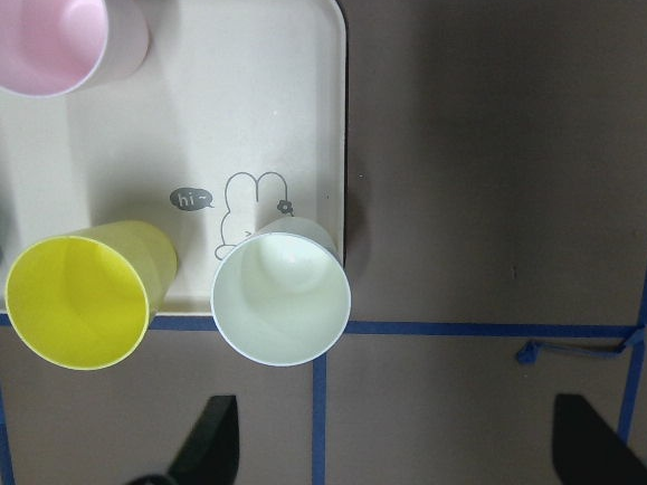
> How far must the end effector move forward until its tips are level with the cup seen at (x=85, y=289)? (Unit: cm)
16.8
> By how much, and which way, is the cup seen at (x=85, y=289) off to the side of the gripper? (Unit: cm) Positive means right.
-18.8
